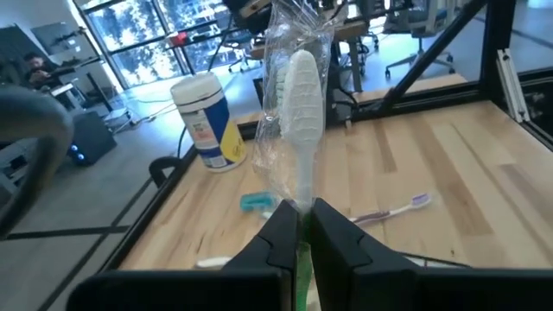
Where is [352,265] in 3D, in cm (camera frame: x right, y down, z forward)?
(1.6, 2.3, 6.0)

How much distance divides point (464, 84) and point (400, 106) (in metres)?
0.164

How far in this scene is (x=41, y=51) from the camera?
3.414m

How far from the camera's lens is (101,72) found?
4267 millimetres

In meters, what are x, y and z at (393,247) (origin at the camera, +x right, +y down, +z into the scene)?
(0.155, 0.120, 0.375)

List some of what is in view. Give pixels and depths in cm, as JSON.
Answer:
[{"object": "wrapped toothbrush", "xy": [302, 86], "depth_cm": 9.6}]

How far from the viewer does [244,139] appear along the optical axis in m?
0.769

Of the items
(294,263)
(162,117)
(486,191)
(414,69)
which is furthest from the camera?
(162,117)

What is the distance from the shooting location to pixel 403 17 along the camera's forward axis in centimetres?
260.1

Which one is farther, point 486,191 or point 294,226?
point 486,191

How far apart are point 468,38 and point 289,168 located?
13.008ft

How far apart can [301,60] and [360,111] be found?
621 mm

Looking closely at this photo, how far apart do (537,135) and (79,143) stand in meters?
3.718

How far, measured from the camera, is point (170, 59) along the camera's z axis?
4686 millimetres

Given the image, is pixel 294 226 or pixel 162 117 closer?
pixel 294 226

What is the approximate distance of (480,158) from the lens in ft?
1.542

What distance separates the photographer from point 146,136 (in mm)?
3565

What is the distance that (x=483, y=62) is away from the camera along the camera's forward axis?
1.919ft
